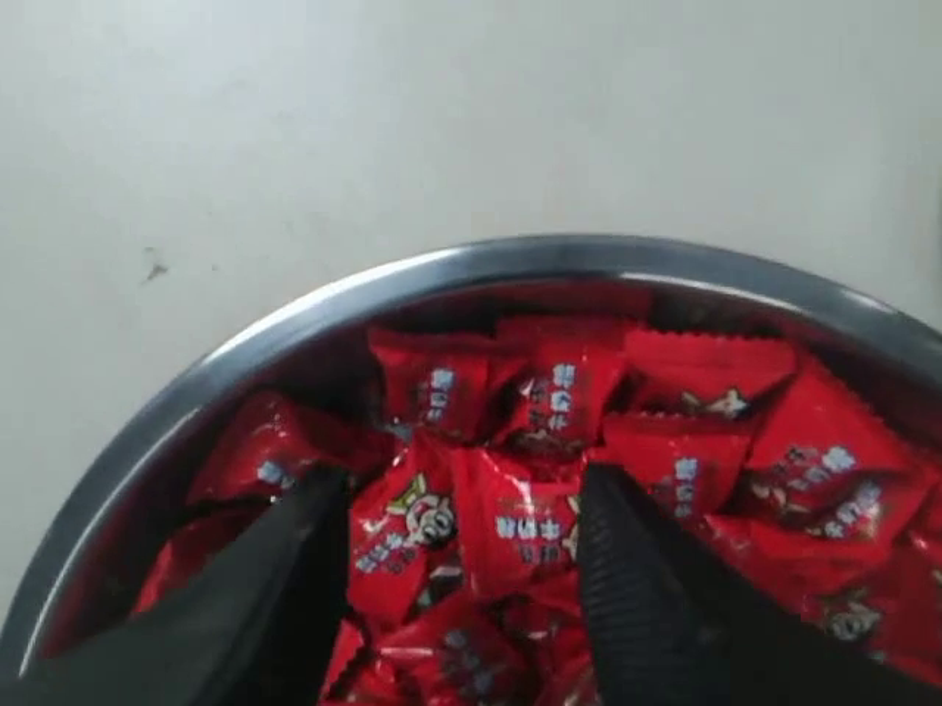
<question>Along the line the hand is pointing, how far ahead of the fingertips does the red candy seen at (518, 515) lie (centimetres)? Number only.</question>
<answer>2.1</answer>
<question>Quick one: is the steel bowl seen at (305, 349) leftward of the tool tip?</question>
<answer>yes</answer>
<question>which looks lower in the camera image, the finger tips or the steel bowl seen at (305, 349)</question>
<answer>the finger tips</answer>
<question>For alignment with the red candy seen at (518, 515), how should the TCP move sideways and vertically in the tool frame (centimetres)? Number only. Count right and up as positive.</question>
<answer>[+1.1, -1.5]</answer>
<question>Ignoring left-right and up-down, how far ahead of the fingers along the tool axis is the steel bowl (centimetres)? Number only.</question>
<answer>2.5</answer>
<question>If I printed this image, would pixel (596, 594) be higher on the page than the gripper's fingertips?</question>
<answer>no</answer>
